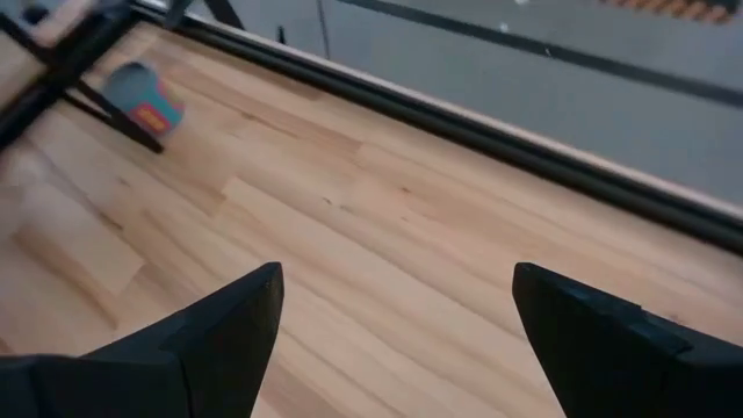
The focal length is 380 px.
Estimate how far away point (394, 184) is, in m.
0.355
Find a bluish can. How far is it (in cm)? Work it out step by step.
Location: (135, 91)
Edges: (130, 116), (160, 79)
Size in the image = √((160 − 130)² + (116 − 79)²) = 48 px
Physical size ≈ 5.3 cm
Distance from the camera = focal length × physical size ÷ size in the image = 380 × 5.3 ÷ 48 = 42.0 cm
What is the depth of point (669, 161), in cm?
117.6
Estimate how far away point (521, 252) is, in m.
0.305
